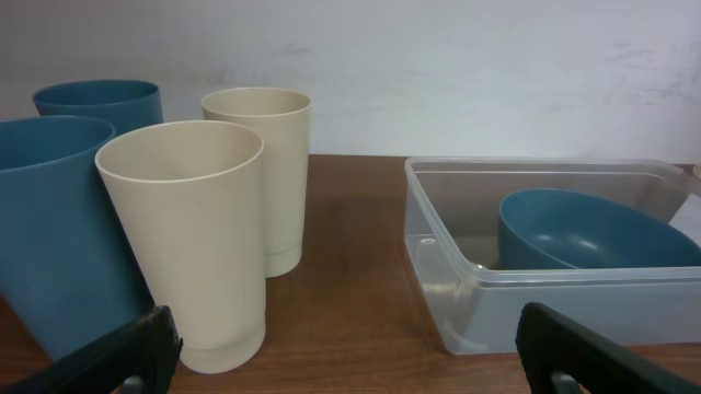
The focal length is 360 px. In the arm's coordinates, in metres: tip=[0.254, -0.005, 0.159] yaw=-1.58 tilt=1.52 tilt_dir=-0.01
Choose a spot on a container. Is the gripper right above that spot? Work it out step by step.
Container: pixel (636, 304)
Going straight down, the gripper lands: below the image
Offset right in the image ≈ 0.217 m
Offset up in the image ≈ 0.122 m
Image right, in the arm's axes = (cos(yaw), sin(yaw)) = (cos(-1.58), sin(-1.58)) = (-0.009, -1.000)
Image up, in the arm's axes = (-sin(yaw), cos(yaw)) = (1.000, -0.009)
Move = offset right × image right + offset up × image up = 0.217 × (-0.009, -1.000) + 0.122 × (1.000, -0.009) = (0.120, -0.218) m
Goal = tip + move = (0.254, -0.005) + (0.120, -0.218) = (0.374, -0.223) m
Length of the move = √(0.120² + (-0.218)²) = 0.249 m
Lined up (within 0.02 m)? 0.249 ≥ 0.02, so no
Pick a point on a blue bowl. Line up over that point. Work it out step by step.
Blue bowl: pixel (571, 230)
Going straight down, the gripper lands: below the image
Offset right in the image ≈ 0.261 m
Offset up in the image ≈ 0.270 m
Image right, in the arm's axes = (cos(yaw), sin(yaw)) = (cos(-1.58), sin(-1.58)) = (-0.009, -1.000)
Image up, in the arm's axes = (-sin(yaw), cos(yaw)) = (1.000, -0.009)
Move = offset right × image right + offset up × image up = 0.261 × (-0.009, -1.000) + 0.270 × (1.000, -0.009) = (0.268, -0.263) m
Goal = tip + move = (0.254, -0.005) + (0.268, -0.263) = (0.522, -0.268) m
Length of the move = √(0.268² + (-0.263)²) = 0.375 m
Lined up before the move (within 0.02 m)? 0.375 ≥ 0.02, so no
